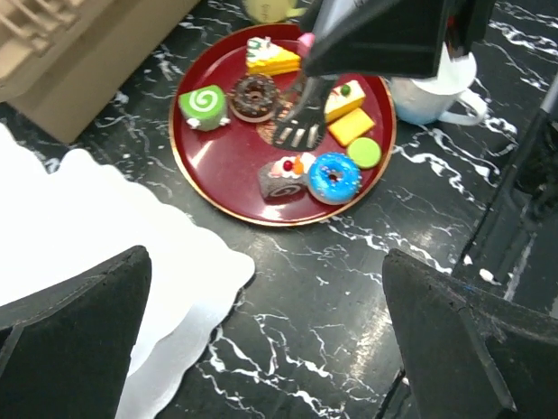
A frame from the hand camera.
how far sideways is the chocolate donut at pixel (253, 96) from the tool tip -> left 0.9 in
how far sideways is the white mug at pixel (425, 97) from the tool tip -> right 7.6 in
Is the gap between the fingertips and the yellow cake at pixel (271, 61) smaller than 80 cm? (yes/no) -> yes
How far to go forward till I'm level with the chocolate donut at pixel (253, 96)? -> 14.6 in
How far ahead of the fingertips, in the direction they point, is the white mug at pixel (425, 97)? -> 12.9 in
